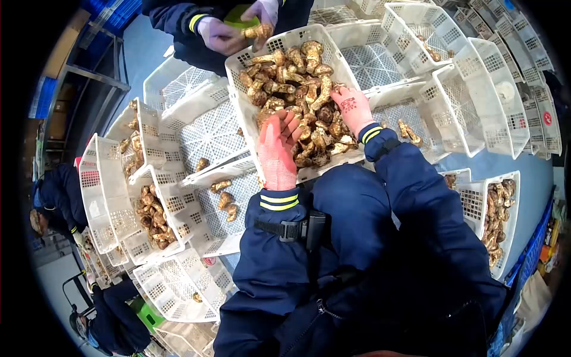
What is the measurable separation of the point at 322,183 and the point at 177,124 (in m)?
0.859

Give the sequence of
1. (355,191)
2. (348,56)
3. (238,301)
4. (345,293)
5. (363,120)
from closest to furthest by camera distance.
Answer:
(345,293), (238,301), (355,191), (363,120), (348,56)

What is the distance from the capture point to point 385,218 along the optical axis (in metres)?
0.328

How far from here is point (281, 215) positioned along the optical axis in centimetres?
28.7

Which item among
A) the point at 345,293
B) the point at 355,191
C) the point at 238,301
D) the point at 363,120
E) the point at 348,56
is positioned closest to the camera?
the point at 345,293

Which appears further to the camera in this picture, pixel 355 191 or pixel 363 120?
pixel 363 120

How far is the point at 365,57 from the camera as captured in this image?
735 mm

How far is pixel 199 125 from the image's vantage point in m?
0.809

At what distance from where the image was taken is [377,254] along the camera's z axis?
32.8 centimetres

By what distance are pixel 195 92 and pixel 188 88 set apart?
25.3 centimetres

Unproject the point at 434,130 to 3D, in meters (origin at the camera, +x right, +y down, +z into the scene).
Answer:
(0.710, -0.249, 0.740)

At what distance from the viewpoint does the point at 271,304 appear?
0.245m

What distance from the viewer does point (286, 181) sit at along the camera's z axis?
0.306 m

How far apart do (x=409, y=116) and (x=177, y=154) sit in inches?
48.42

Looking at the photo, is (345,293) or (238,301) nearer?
(345,293)

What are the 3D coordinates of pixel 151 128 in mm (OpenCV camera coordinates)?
(-665, -228, 602)

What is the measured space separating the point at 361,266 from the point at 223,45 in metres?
0.562

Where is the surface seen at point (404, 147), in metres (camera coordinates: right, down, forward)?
(0.217, -0.064, 0.328)

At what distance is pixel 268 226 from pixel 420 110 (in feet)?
3.004

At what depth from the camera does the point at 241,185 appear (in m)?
0.833

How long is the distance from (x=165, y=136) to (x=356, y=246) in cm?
100.0

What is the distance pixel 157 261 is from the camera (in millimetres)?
533
